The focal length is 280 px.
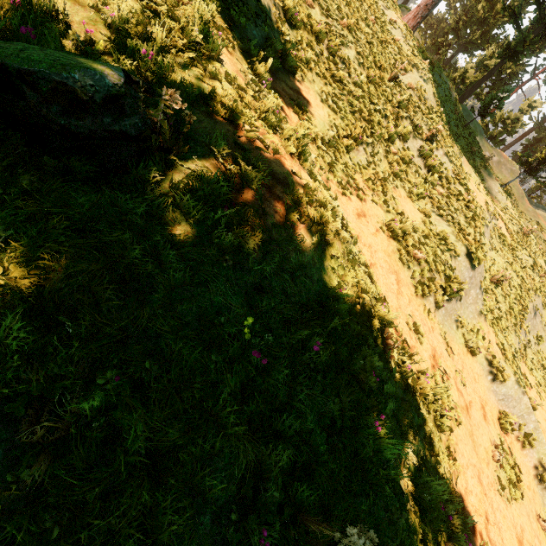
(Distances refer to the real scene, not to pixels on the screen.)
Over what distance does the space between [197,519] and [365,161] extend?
984 centimetres

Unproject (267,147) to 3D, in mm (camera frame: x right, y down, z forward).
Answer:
(-78, -1739, 3837)

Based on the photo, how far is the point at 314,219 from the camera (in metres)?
3.66

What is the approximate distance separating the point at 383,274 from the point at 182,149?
5.78 m

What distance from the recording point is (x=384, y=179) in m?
9.35

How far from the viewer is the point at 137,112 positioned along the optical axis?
2.49 m

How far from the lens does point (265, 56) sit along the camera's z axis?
6.75m

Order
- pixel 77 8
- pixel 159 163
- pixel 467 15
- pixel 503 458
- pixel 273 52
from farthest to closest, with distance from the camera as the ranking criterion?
pixel 467 15, pixel 503 458, pixel 273 52, pixel 77 8, pixel 159 163

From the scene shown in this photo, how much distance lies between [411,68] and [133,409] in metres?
17.3

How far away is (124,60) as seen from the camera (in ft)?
11.5

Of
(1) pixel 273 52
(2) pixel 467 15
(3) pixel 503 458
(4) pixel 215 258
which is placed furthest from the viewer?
(2) pixel 467 15

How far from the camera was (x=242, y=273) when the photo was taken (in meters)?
2.64

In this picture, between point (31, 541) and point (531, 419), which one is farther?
point (531, 419)

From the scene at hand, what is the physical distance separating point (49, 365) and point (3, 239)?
2.97 ft

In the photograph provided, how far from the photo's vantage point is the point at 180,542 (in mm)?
1734

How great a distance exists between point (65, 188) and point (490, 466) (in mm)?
10033

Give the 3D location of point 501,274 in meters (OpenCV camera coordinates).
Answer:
(11.69, 0.08, 14.18)

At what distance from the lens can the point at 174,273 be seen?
2247mm

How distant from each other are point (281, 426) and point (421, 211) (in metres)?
10.1

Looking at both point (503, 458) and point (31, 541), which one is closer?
point (31, 541)

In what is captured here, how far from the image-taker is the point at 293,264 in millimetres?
2995

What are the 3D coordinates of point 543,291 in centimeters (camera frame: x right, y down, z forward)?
(1499, 104, 1534)

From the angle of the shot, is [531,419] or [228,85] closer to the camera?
[228,85]
